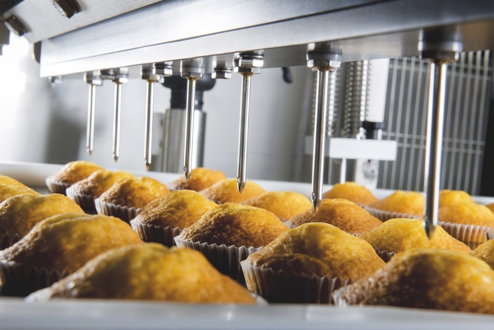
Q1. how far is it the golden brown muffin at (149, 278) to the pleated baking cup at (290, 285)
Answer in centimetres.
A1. Roughly 11.5 cm.

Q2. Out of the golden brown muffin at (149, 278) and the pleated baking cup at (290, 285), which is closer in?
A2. The golden brown muffin.

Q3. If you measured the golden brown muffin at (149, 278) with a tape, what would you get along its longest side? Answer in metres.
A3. Roughly 0.081 m.

